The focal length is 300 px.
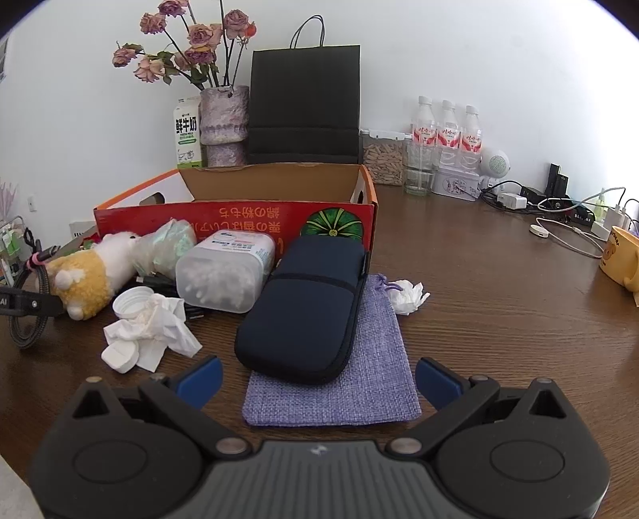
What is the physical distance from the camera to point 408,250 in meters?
0.340

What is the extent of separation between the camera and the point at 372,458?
51 millimetres

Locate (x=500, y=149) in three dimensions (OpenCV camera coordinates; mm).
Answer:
(474, -365, 615)

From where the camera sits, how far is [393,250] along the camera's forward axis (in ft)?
1.114

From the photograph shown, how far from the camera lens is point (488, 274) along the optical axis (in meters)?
0.300

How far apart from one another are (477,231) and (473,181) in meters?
0.224

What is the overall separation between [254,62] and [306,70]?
0.414 ft

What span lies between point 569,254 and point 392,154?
41.8 cm

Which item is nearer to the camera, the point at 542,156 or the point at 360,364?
the point at 360,364

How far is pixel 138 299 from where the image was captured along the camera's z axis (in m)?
0.220

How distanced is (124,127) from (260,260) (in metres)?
0.945

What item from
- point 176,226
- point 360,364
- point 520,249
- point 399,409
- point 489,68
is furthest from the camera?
point 489,68

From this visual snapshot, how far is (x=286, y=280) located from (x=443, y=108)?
649mm

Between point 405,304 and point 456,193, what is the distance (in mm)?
483

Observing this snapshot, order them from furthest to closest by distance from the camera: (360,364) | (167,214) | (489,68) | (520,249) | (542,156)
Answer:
(542,156) > (489,68) > (520,249) > (167,214) > (360,364)

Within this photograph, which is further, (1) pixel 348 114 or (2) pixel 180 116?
(2) pixel 180 116

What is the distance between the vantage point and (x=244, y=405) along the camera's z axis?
0.156 metres

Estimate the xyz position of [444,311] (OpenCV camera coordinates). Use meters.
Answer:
(0.107, 0.020, 0.242)

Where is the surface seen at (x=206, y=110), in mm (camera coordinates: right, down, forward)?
(-273, -425, 581)

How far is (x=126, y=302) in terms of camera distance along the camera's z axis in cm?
21.7

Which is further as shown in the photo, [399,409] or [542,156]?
[542,156]

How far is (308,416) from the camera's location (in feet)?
0.476

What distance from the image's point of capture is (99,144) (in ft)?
2.493
